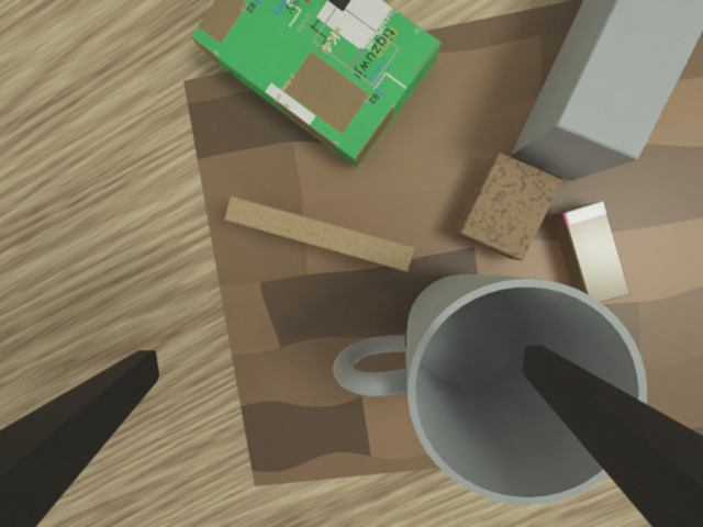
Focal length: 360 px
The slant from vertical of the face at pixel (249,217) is 90 deg.
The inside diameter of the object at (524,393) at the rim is 8.3cm.
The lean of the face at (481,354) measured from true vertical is 90 deg.
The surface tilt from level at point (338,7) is 0 deg.
